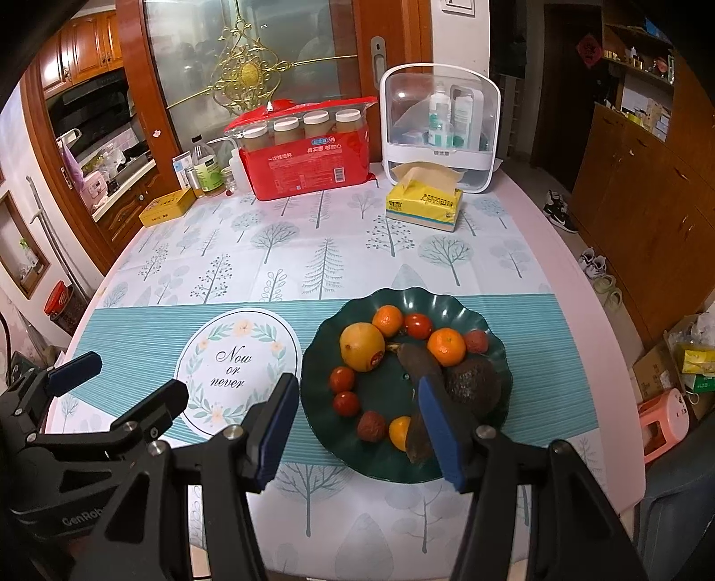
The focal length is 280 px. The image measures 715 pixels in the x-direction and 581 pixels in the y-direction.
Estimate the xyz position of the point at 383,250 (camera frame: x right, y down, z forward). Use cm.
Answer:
(4.1, -9.5, 45.3)

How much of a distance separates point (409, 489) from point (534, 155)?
341.6 centimetres

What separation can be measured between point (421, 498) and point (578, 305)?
38.1 cm

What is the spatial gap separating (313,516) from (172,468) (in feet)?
0.77

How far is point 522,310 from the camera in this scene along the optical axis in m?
0.35

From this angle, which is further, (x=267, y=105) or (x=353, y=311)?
(x=267, y=105)

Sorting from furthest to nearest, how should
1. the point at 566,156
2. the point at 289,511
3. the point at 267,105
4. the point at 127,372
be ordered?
the point at 566,156 → the point at 267,105 → the point at 127,372 → the point at 289,511

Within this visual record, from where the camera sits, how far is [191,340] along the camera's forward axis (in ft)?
1.21

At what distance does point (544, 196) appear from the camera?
188.8 cm

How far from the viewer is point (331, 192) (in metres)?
0.60

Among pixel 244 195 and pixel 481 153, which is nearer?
pixel 481 153

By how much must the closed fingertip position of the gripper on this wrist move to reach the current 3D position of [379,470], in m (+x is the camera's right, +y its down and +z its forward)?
(0.019, 0.120, 0.099)

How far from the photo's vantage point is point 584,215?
1439 millimetres

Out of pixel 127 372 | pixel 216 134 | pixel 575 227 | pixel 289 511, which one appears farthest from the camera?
pixel 575 227

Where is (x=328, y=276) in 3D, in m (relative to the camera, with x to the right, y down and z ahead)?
(-0.047, -0.049, 0.425)

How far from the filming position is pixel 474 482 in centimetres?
6.0

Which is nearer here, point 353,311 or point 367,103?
point 353,311

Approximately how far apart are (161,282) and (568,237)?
2256 millimetres

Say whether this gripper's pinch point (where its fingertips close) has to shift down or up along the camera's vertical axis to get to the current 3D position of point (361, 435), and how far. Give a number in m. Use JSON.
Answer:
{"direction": "down", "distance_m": 0.090}

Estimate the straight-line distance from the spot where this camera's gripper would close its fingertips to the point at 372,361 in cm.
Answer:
16.6

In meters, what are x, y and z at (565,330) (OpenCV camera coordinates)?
(0.311, 0.034, 0.323)

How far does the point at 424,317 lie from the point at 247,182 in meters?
0.61

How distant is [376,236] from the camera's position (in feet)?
1.57

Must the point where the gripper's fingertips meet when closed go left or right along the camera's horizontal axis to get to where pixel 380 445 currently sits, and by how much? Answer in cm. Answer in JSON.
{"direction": "right", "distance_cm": 2.1}

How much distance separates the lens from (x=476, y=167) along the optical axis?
492 mm

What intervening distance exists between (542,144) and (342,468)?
11.200ft

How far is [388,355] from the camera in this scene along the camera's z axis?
0.32 m
